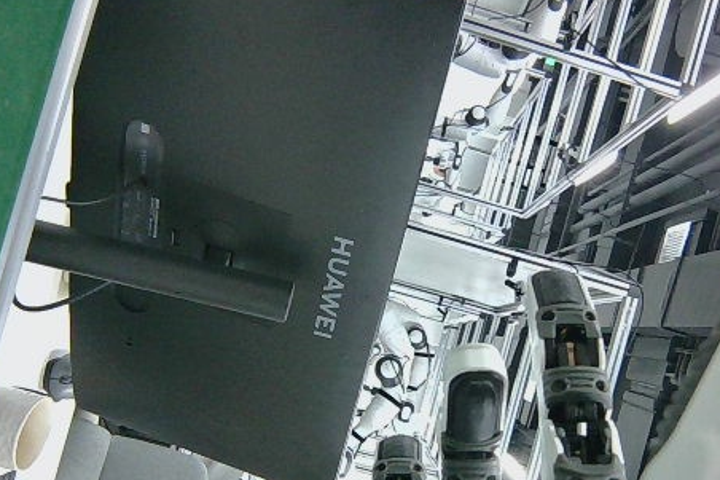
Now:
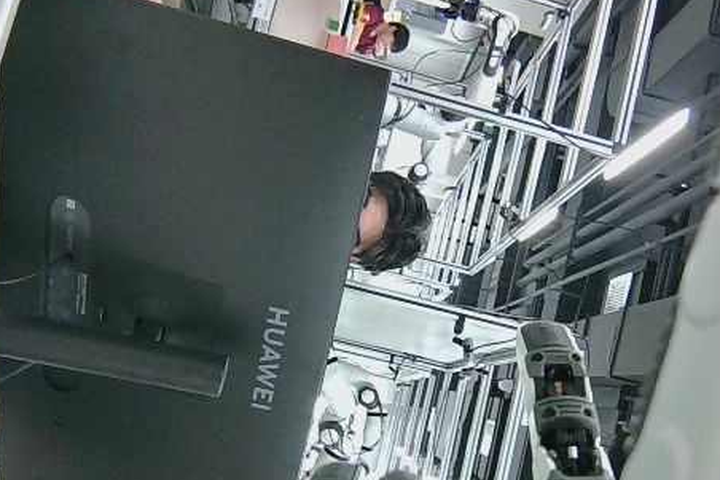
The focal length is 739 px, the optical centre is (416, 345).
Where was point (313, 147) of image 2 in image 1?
[384, 76]
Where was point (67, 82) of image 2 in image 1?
[144, 5]
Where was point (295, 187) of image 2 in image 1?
[364, 116]
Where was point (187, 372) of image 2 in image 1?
[255, 296]
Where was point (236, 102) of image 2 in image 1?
[309, 28]
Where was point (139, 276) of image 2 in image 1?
[209, 202]
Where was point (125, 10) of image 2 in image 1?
out of view
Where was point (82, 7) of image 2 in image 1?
out of view
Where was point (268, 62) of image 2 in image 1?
out of view
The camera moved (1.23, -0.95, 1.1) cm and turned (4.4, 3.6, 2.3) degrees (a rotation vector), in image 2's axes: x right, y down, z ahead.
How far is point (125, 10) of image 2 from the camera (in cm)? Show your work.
In image 1: out of view, so can't triangulate
Depth by eye ≈ 58.0 cm
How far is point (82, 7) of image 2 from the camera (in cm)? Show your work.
In image 1: out of view, so can't triangulate
Depth by eye ≈ 58.2 cm
